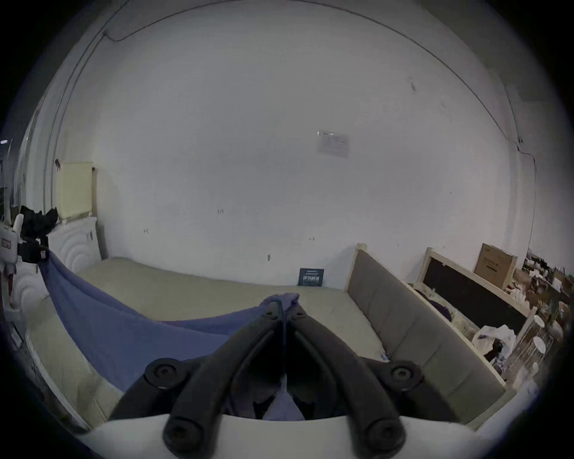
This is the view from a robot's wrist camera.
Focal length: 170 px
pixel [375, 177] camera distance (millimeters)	1049
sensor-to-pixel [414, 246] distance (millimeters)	1218
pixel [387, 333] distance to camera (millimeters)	579
